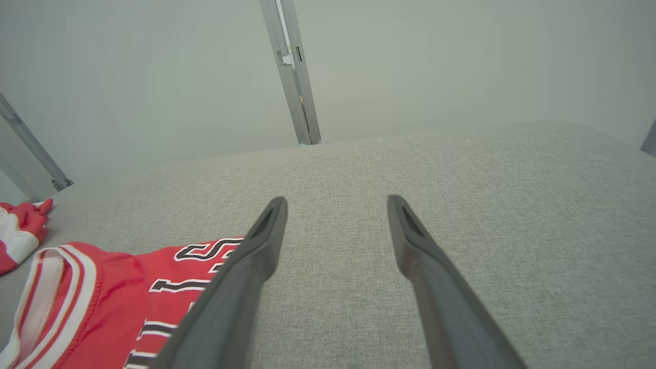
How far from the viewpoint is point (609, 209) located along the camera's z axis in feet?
0.740

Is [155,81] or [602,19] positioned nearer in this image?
[602,19]

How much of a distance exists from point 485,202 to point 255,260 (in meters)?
0.255

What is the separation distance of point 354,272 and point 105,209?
40.4 cm

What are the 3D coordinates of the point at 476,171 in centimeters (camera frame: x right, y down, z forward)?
(17.7, -1.4, 30.0)

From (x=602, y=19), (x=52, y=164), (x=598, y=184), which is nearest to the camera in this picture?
(x=598, y=184)

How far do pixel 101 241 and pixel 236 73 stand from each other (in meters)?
0.533

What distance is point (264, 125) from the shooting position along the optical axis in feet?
2.522

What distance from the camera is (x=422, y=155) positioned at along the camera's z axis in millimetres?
357

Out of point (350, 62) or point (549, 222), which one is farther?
point (350, 62)

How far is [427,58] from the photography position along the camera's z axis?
622 millimetres

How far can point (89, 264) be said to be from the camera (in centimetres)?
21.5

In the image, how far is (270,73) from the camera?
682mm

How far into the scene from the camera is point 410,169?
32.5cm

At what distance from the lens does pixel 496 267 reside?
19.7cm

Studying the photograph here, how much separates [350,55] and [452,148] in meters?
0.410

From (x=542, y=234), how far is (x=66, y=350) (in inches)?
15.11

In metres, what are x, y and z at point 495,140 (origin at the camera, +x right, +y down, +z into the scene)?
(0.245, -0.063, 0.367)

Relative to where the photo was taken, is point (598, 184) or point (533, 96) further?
point (533, 96)

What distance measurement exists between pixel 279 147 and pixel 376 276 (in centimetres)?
65.5

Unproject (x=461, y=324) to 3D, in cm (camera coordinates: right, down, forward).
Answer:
(3.2, 3.4, 6.0)

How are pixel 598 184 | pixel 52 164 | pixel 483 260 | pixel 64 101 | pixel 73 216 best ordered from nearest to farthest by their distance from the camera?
pixel 483 260, pixel 598 184, pixel 73 216, pixel 64 101, pixel 52 164

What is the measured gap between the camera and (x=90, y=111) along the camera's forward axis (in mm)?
796
